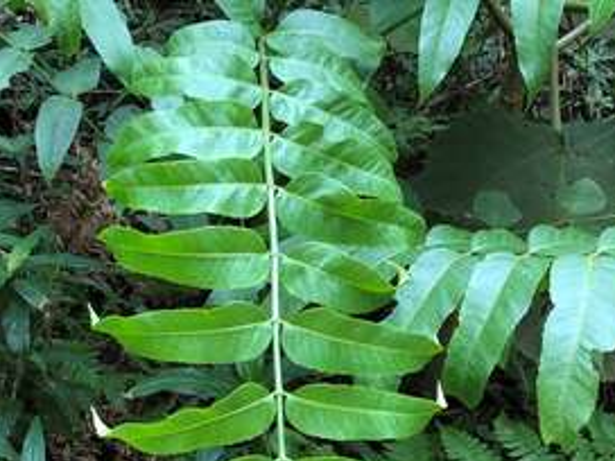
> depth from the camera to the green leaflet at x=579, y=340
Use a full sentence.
The image puts the green leaflet at x=579, y=340 at a depth of 29.1 inches.
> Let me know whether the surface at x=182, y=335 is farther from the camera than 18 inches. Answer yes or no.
yes
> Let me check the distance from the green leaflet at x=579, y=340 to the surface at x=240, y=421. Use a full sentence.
The distance separating the green leaflet at x=579, y=340 and the surface at x=240, y=421 is roughly 6.3 inches.
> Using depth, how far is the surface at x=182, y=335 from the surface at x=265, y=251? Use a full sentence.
Going straight from the surface at x=182, y=335 to the surface at x=265, y=251 covers 2.5 inches.
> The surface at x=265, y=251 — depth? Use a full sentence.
The estimated depth of the surface at x=265, y=251 from the camera is 30.1 inches.
